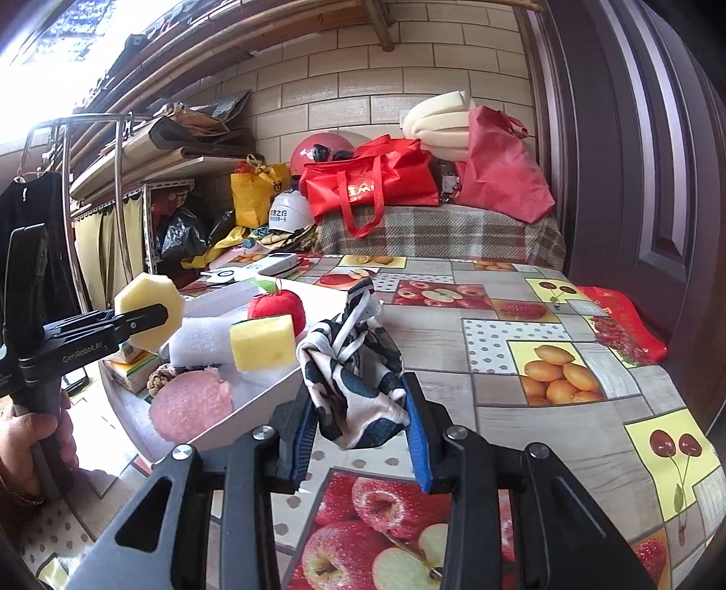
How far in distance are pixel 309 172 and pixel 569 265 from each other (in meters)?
0.837

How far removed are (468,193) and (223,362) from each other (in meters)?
0.745

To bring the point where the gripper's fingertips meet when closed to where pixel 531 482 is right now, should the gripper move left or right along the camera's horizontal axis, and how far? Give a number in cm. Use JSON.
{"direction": "right", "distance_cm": 4.5}

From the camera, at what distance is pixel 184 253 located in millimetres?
974

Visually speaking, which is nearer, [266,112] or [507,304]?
[507,304]

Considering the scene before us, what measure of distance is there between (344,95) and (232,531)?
4.228 ft

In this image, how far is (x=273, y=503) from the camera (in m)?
0.143

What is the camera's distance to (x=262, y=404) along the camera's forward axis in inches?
7.44

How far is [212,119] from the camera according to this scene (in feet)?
2.640

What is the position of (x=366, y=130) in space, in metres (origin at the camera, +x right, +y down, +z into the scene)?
(0.027, -0.717, 0.973)

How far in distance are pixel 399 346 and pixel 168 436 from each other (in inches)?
10.14

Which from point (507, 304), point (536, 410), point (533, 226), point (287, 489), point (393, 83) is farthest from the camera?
point (393, 83)

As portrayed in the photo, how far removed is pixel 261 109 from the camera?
1.015 meters

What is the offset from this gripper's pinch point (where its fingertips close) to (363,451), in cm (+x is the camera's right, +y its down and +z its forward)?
(0.1, 7.0, 5.9)

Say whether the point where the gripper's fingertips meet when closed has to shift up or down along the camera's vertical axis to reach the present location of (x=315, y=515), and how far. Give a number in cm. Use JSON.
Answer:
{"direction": "down", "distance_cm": 9.3}

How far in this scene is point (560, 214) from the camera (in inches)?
26.26

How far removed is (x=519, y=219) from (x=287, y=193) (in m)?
0.772

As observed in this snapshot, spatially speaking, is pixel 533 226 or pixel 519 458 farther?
pixel 533 226

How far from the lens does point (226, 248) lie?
1.033 meters

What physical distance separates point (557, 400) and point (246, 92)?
5.007 ft

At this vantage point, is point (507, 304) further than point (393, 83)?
No

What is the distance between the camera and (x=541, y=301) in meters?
0.415

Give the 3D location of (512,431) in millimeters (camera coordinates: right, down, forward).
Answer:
(126, 102, 190)

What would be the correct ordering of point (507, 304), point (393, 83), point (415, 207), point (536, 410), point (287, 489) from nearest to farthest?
point (287, 489) → point (536, 410) → point (507, 304) → point (415, 207) → point (393, 83)

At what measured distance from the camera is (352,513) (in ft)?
0.454

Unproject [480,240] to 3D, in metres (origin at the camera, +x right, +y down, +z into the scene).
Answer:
(0.328, -0.181, 0.698)

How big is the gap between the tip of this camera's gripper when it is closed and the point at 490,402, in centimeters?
16.1
